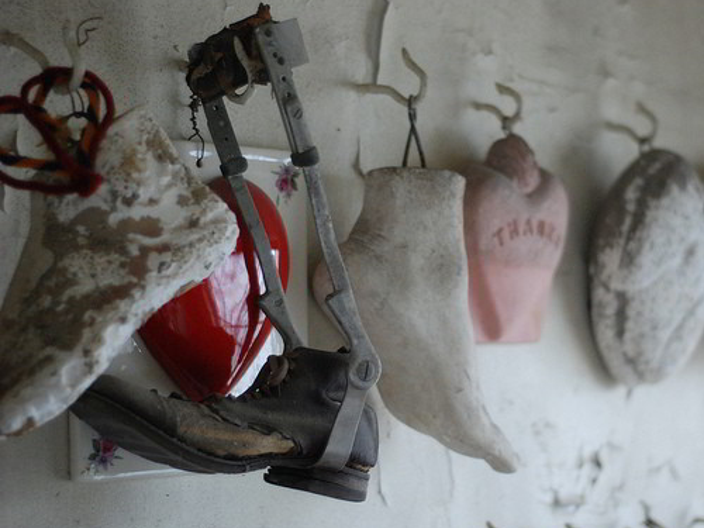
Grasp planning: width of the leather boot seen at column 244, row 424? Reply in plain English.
Just about 69 mm.
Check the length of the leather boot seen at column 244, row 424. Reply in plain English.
That's around 177 mm.
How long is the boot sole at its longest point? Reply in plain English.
close to 171 mm
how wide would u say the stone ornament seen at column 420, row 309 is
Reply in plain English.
Maybe 97 mm.
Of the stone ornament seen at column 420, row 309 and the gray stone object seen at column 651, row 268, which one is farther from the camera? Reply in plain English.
The gray stone object is the farther one.
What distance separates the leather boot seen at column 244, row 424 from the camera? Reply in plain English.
Its depth is about 878 mm.
